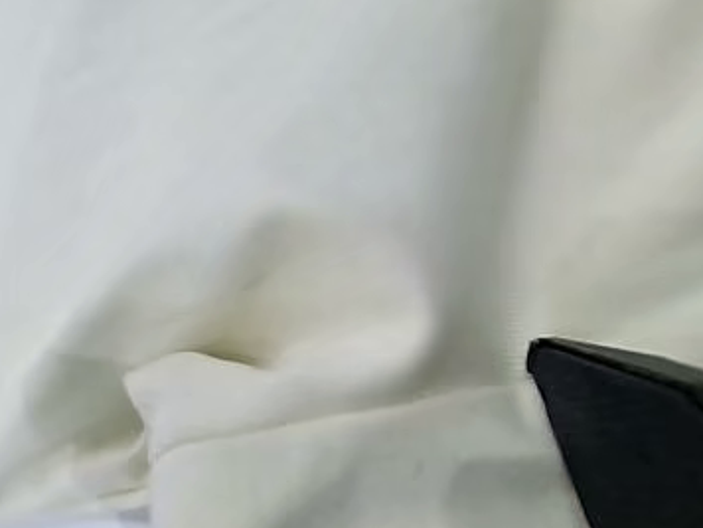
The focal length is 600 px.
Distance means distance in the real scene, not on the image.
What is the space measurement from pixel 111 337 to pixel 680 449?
96 millimetres

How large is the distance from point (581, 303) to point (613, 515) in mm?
41

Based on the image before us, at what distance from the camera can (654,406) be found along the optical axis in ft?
0.236

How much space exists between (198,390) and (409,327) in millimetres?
39

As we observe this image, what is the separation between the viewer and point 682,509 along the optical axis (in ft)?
0.218

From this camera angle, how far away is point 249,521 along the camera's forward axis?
0.089 meters

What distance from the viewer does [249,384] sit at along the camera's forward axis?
0.101 m

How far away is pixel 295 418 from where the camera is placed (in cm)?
9.8

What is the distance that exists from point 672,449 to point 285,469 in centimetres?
5.3

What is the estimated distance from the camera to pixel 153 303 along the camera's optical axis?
0.114 m

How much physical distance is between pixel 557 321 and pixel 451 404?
2.3 centimetres

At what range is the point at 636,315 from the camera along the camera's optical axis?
11.1 cm

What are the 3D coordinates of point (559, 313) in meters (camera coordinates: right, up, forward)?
(0.035, -0.009, 0.105)

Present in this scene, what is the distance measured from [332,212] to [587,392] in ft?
0.168

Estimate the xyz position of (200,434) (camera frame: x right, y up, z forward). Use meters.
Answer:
(-0.026, -0.029, 0.098)

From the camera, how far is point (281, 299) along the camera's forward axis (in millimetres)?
111

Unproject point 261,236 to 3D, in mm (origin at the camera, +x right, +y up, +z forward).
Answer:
(-17, 5, 112)

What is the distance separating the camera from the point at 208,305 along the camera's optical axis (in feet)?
0.372
